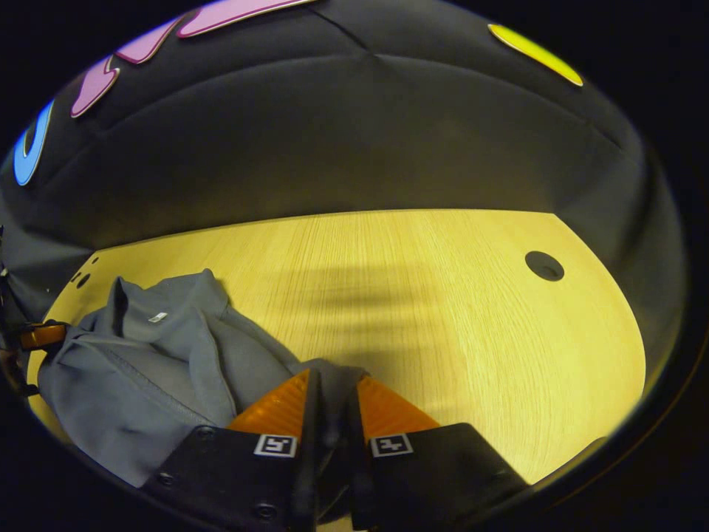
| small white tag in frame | true |
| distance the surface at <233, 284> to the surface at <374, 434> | 8.8 in |
